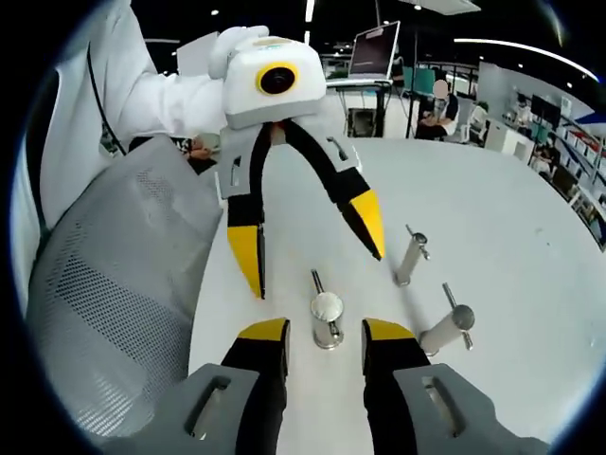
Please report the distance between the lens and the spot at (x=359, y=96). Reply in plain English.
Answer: The spot at (x=359, y=96) sits 155.6 centimeters from the camera.
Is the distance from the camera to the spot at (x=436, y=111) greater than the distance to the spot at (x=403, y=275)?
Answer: yes
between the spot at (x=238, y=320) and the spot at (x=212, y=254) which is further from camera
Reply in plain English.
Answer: Of the two, the spot at (x=238, y=320) and the spot at (x=212, y=254), the farther is the spot at (x=212, y=254).
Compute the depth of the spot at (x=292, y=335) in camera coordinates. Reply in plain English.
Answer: As far as I can tell, the spot at (x=292, y=335) is 15.8 centimeters from the camera.
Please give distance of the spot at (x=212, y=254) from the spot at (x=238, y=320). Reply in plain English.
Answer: The direct distance between the spot at (x=212, y=254) and the spot at (x=238, y=320) works out to 10.2 centimeters.
